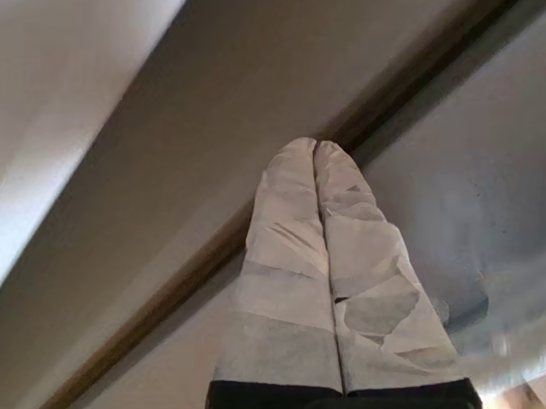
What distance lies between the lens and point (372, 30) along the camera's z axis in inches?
5.87

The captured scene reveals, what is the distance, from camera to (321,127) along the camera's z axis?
0.167m

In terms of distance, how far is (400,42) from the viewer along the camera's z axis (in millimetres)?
151

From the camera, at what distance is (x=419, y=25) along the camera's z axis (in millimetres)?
147

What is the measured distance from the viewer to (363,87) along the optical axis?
0.521 feet

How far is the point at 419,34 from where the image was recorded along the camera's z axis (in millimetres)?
149
